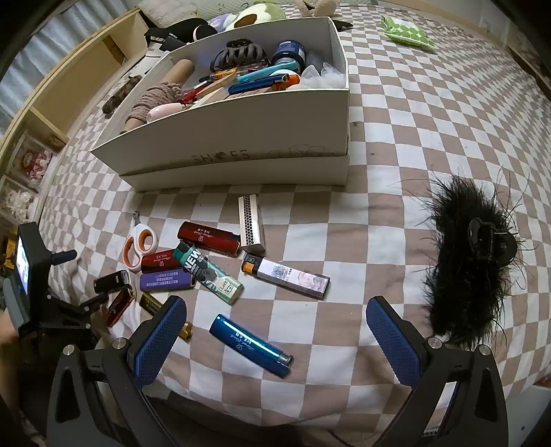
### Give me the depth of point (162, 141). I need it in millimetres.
175 millimetres.

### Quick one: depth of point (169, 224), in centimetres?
Roughly 24.4 centimetres from the viewpoint.

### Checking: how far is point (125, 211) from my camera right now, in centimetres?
Looks like 27.3 centimetres.

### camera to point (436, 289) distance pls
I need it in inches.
I'd say 6.1 inches.

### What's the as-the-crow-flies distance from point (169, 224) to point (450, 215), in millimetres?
Somewhere around 329 millimetres.

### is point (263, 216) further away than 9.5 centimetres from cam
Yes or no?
Yes.

